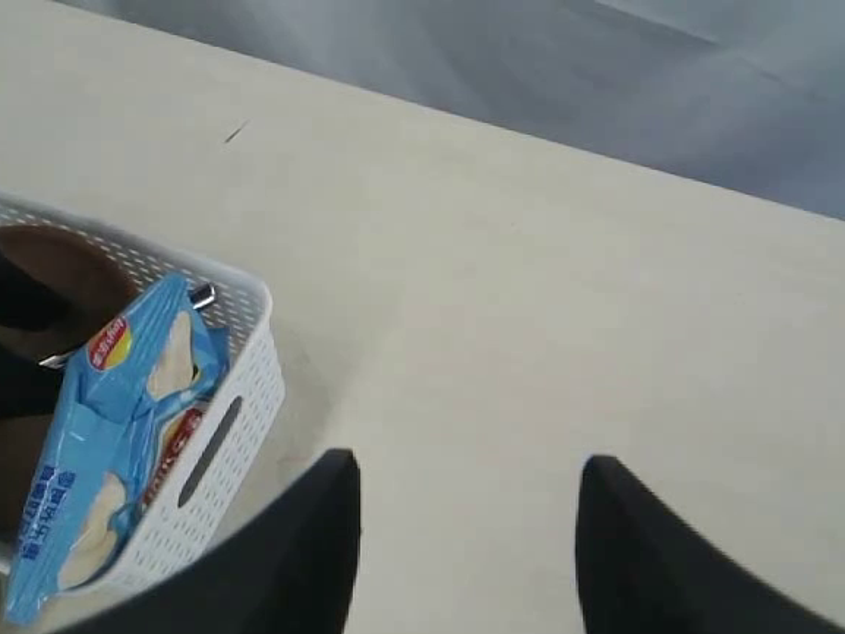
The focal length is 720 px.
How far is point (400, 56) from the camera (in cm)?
87.6
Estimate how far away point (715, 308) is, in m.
0.428
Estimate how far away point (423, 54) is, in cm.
85.9
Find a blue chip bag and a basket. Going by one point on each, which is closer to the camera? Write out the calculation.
Blue chip bag: pixel (122, 428), depth ≈ 26.6 cm
Basket: pixel (175, 533), depth ≈ 30.6 cm
Comparison: 26.6 < 30.6
Closer: blue chip bag
